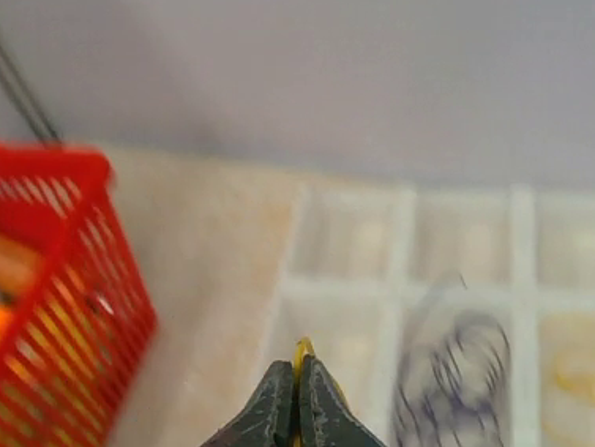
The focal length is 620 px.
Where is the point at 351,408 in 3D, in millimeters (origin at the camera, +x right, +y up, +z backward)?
(53, -183, -599)

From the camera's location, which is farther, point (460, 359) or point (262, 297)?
point (262, 297)

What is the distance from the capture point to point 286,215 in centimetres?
80.2

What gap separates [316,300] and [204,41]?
35.8 centimetres

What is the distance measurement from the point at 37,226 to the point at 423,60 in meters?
0.442

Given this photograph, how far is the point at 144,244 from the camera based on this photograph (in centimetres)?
81.6

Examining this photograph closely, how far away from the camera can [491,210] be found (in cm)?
70.8

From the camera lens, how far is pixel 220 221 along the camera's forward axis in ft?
2.683

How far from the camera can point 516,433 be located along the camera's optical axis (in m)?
0.478

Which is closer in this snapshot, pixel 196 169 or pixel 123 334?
pixel 123 334

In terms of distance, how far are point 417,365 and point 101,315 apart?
309mm

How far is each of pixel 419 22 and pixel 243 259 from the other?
33.4 cm

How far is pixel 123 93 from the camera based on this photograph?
899 millimetres

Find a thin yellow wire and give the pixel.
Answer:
(302, 354)

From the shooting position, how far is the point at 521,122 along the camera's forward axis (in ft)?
2.236

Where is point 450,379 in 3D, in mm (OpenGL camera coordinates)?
(150, -153, -589)

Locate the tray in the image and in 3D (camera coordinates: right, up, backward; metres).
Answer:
(504,300), at (0.192, -0.072, -0.564)

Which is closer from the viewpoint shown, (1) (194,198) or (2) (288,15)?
(2) (288,15)

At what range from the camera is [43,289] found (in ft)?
1.593
